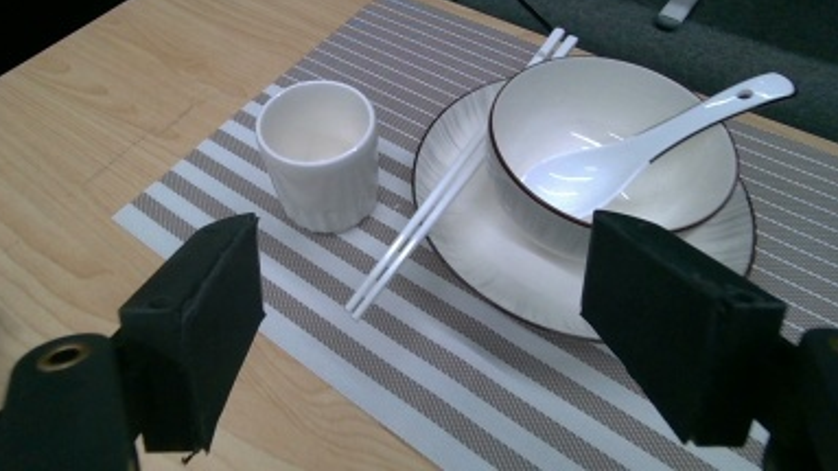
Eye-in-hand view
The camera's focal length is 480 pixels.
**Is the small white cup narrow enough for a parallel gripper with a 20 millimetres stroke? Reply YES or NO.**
NO

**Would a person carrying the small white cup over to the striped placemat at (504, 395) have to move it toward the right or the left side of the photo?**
right

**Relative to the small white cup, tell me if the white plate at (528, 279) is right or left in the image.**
right

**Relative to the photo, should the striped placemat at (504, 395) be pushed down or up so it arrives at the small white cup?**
up

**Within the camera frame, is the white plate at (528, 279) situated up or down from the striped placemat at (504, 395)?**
up

